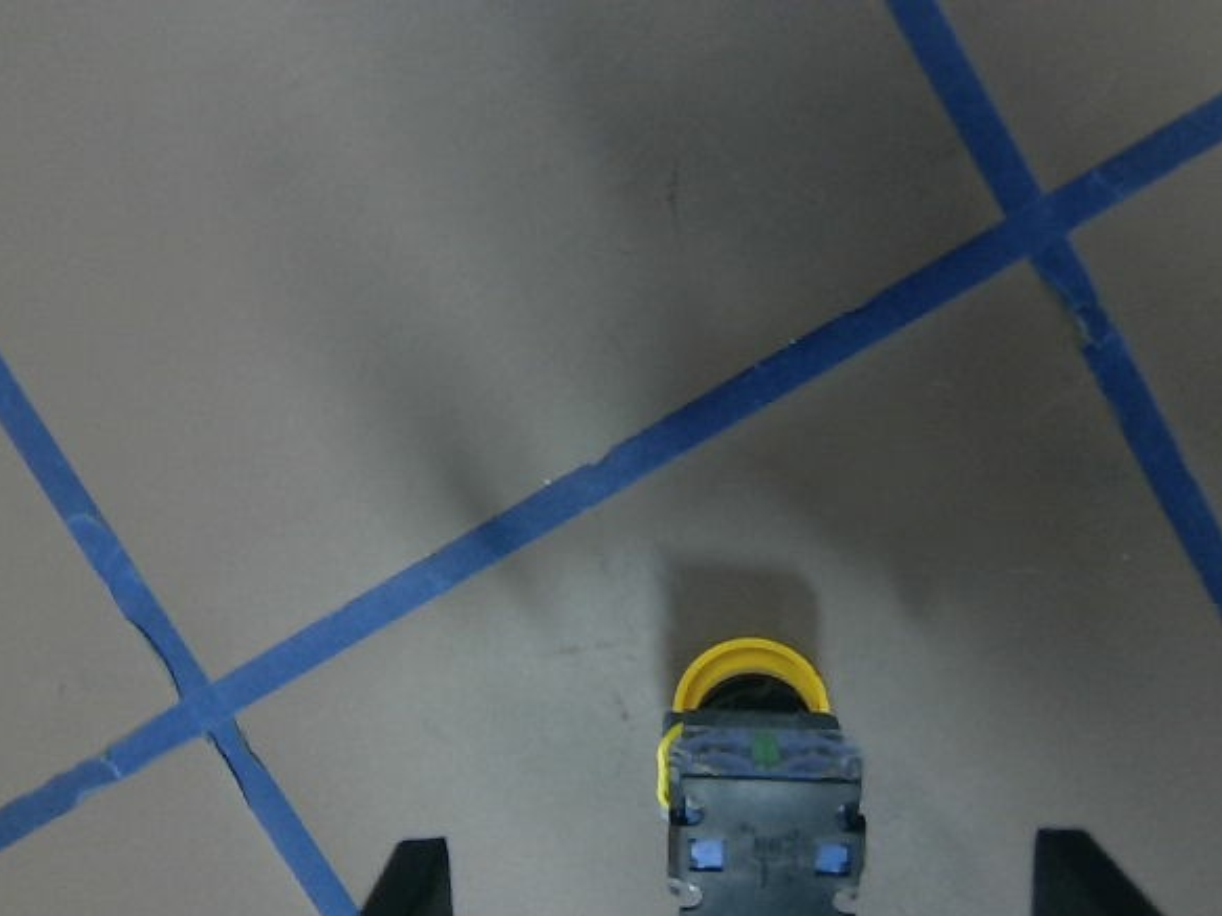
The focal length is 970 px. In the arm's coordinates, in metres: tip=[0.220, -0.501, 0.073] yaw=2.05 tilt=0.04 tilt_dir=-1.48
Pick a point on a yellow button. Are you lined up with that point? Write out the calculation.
Yellow button: pixel (755, 784)
Where the gripper would land: (732, 815)
Offset right in the image ≈ 0.004 m
Offset up in the image ≈ 0.006 m
Image right, in the arm's axes = (cos(yaw), sin(yaw)) = (cos(2.05), sin(2.05)) = (-0.461, 0.887)
Image up, in the arm's axes = (-sin(yaw), cos(yaw)) = (-0.887, -0.461)
Move = offset right × image right + offset up × image up = 0.004 × (-0.461, 0.887) + 0.006 × (-0.887, -0.461) = (-0.007, 0.001) m
New position = tip + move = (0.220, -0.501) + (-0.007, 0.001) = (0.213, -0.500) m
Length of the move = √((-0.007)² + 0.001²) = 0.007 m
Lined up (within 0.02 m)? 0.007 < 0.02, so yes
